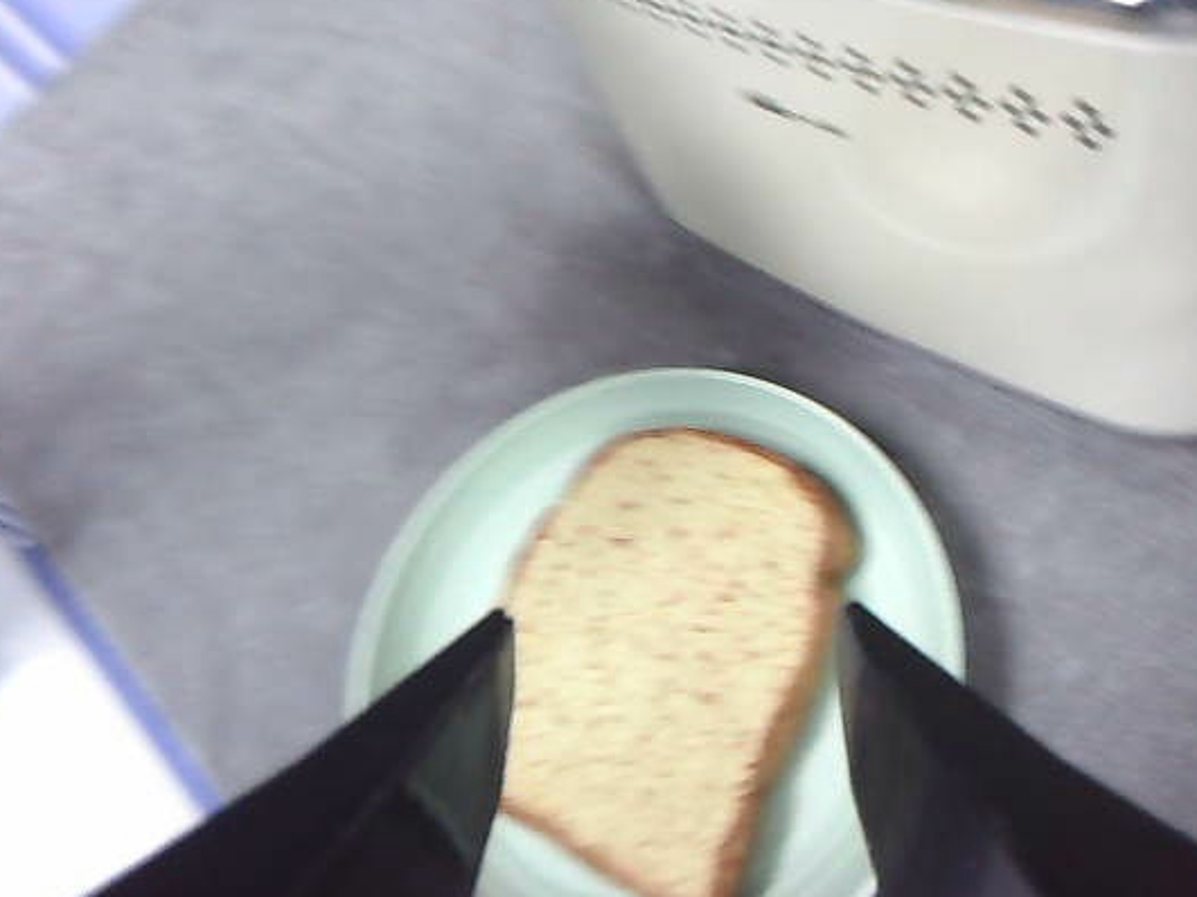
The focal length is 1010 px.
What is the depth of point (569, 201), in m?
0.464
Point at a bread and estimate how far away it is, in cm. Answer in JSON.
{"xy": [675, 596], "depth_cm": 33.2}
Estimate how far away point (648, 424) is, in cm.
38.1
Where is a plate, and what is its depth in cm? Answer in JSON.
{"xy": [449, 562], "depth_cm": 37.3}
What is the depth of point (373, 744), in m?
0.089
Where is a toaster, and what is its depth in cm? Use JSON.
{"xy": [1035, 111], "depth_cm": 21.5}
